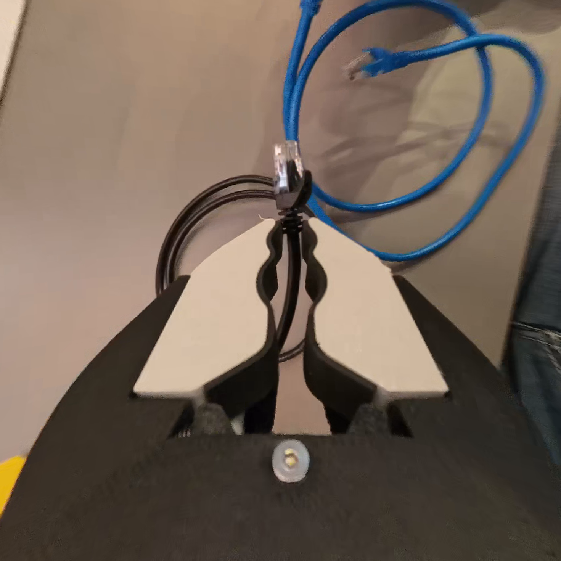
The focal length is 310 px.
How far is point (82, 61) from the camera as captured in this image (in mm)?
254

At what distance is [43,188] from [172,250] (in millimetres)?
130

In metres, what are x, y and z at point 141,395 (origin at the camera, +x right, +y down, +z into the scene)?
(-0.028, 0.023, 0.067)

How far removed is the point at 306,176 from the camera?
0.412 feet

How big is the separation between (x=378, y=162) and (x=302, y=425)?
212 millimetres

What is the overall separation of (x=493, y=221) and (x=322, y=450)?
23.7 cm

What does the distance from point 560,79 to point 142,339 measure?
0.319 m

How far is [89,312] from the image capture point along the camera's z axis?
0.266 m

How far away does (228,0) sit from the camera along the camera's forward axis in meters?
0.234

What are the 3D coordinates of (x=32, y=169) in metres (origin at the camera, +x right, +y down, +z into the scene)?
(-0.214, -0.098, 0.266)

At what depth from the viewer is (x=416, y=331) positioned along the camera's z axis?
0.249 ft

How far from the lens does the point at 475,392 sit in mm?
64

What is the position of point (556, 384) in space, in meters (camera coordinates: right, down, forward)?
(0.203, 0.075, 0.227)

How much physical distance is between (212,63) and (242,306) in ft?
0.814

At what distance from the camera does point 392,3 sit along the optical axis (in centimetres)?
15.3

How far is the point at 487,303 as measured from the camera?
0.738 feet

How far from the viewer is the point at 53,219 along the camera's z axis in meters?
0.266

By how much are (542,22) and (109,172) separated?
0.361 m
